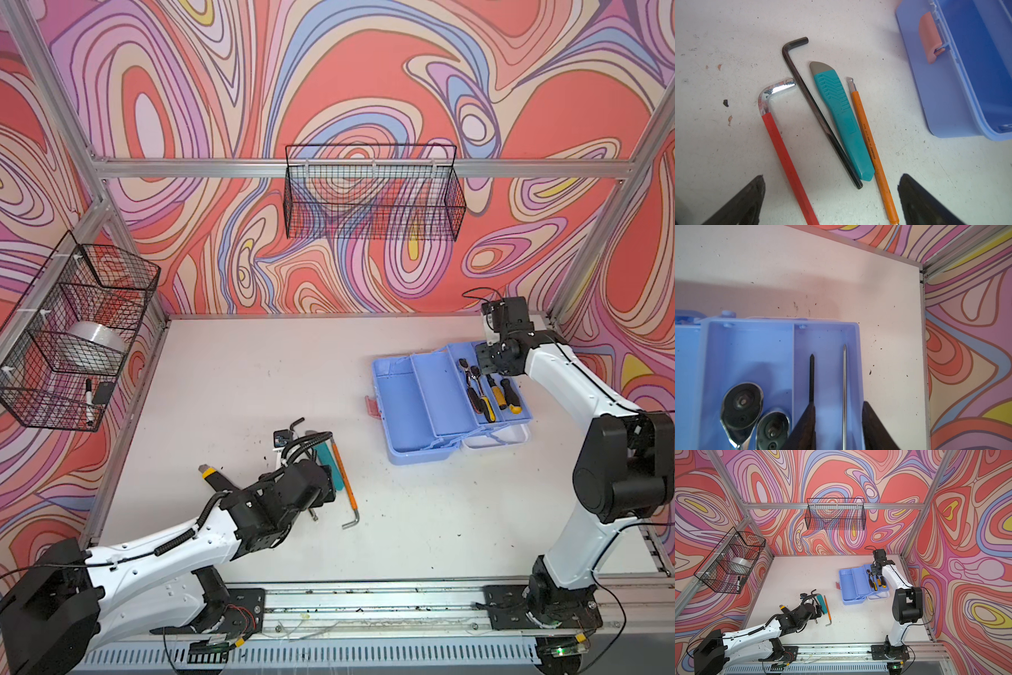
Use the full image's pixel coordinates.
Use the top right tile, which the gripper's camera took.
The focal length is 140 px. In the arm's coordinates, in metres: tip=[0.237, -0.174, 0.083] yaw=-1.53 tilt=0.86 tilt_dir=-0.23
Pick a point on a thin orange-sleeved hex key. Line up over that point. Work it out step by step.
Thin orange-sleeved hex key: pixel (869, 143)
Where the gripper would land: (810, 175)
Gap right in the picture ≈ 0.074 m
Gap up in the picture ≈ 0.033 m
Picture right, in the arm's axes = (cos(yaw), sin(yaw)) = (cos(-1.53), sin(-1.53)) = (0.041, -0.999)
Picture up, in the arm's axes = (-sin(yaw), cos(yaw)) = (0.999, 0.041)
Move = gap right × picture right + gap up × picture up = 0.074 × (0.041, -0.999) + 0.033 × (0.999, 0.041) = (0.036, -0.073) m
New position = tip + move = (0.237, -0.174) + (0.036, -0.073) = (0.273, -0.247) m
Length of the move = √(0.036² + (-0.073)²) = 0.081 m
Already lined up (within 0.02 m)? 0.081 ≥ 0.02, so no
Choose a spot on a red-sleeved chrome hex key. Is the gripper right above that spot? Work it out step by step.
Red-sleeved chrome hex key: pixel (785, 154)
Where the gripper would land: (810, 175)
Gap right in the picture ≈ -0.029 m
Gap up in the picture ≈ 0.020 m
Picture right, in the arm's axes = (cos(yaw), sin(yaw)) = (cos(-1.53), sin(-1.53)) = (0.041, -0.999)
Picture up, in the arm's axes = (-sin(yaw), cos(yaw)) = (0.999, 0.041)
Move = gap right × picture right + gap up × picture up = -0.029 × (0.041, -0.999) + 0.020 × (0.999, 0.041) = (0.019, 0.030) m
New position = tip + move = (0.237, -0.174) + (0.019, 0.030) = (0.256, -0.144) m
Length of the move = √(0.019² + 0.030²) = 0.036 m
Lined up (within 0.02 m)? 0.036 ≥ 0.02, so no
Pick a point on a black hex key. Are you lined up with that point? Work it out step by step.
Black hex key: pixel (815, 110)
Where the gripper would land: (810, 175)
Gap right in the picture ≈ 0.003 m
Gap up in the picture ≈ 0.070 m
Picture right, in the arm's axes = (cos(yaw), sin(yaw)) = (cos(-1.53), sin(-1.53)) = (0.041, -0.999)
Picture up, in the arm's axes = (-sin(yaw), cos(yaw)) = (0.999, 0.041)
Move = gap right × picture right + gap up × picture up = 0.003 × (0.041, -0.999) + 0.070 × (0.999, 0.041) = (0.070, 0.000) m
New position = tip + move = (0.237, -0.174) + (0.070, 0.000) = (0.307, -0.174) m
Length of the move = √(0.070² + 0.000²) = 0.070 m
Lined up (within 0.02 m)? 0.070 ≥ 0.02, so no
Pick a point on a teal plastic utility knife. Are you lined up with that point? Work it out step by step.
Teal plastic utility knife: pixel (841, 120)
Where the gripper would land: (810, 175)
Gap right in the picture ≈ 0.034 m
Gap up in the picture ≈ 0.059 m
Picture right, in the arm's axes = (cos(yaw), sin(yaw)) = (cos(-1.53), sin(-1.53)) = (0.041, -0.999)
Picture up, in the arm's axes = (-sin(yaw), cos(yaw)) = (0.999, 0.041)
Move = gap right × picture right + gap up × picture up = 0.034 × (0.041, -0.999) + 0.059 × (0.999, 0.041) = (0.060, -0.032) m
New position = tip + move = (0.237, -0.174) + (0.060, -0.032) = (0.297, -0.206) m
Length of the move = √(0.060² + (-0.032)²) = 0.068 m
Lined up (within 0.02 m)? 0.068 ≥ 0.02, so no
